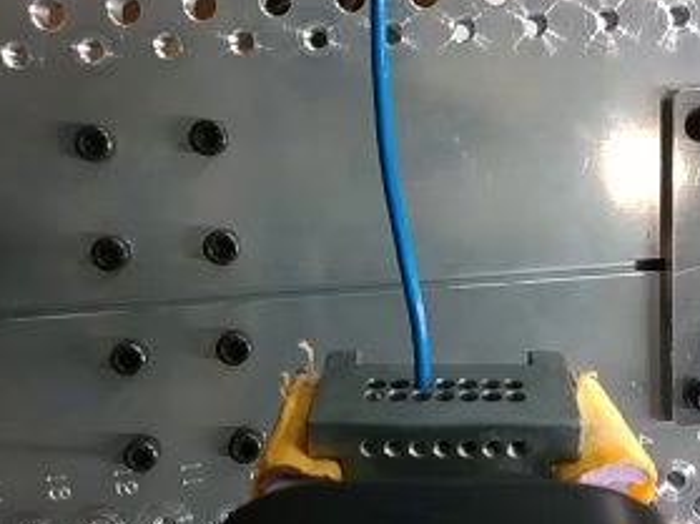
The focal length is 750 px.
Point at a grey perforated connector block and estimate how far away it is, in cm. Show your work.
Location: (490, 424)
Endpoints: (312, 414), (578, 414)
Size in the image = 578 - 312 = 266 px
True size ≈ 4.0 cm
Depth = focal length · true size / size in the image = 750 · 4.0 / 266 = 11.3 cm
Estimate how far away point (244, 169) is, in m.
0.212
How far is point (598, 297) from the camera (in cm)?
22.8
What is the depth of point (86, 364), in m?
0.221
